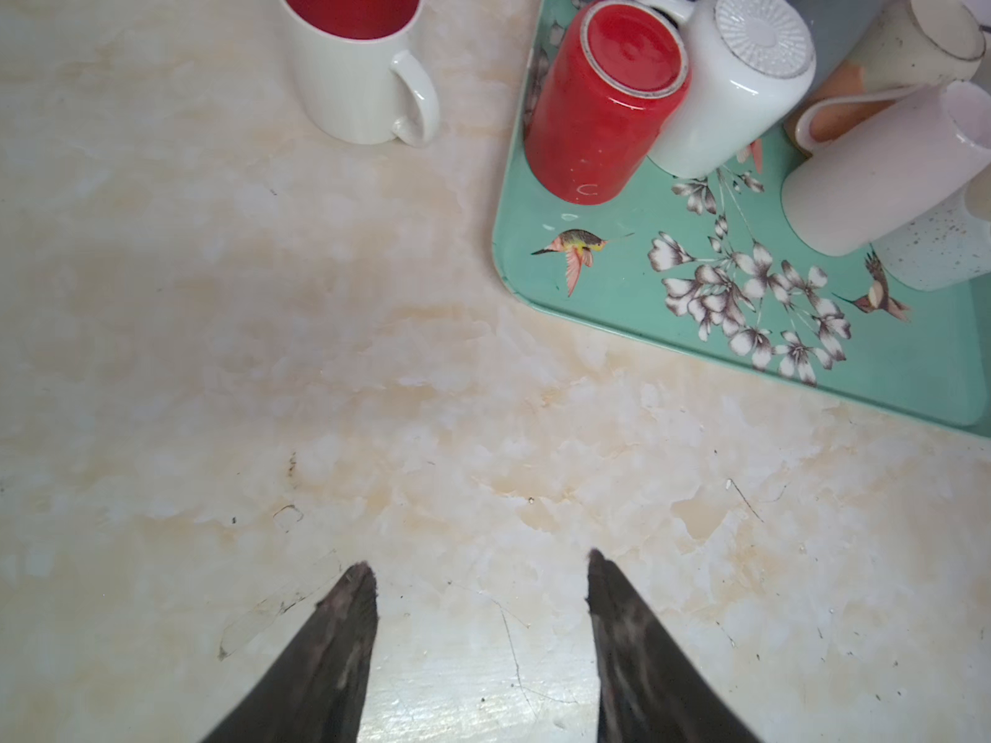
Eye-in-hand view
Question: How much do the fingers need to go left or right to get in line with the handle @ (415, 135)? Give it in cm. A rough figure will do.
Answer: left by 4 cm

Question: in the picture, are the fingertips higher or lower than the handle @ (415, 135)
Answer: lower

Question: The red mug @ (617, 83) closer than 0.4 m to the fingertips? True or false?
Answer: true

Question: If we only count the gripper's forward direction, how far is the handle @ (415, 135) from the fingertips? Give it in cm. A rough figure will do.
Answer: 25 cm

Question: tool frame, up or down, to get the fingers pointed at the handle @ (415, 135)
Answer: up

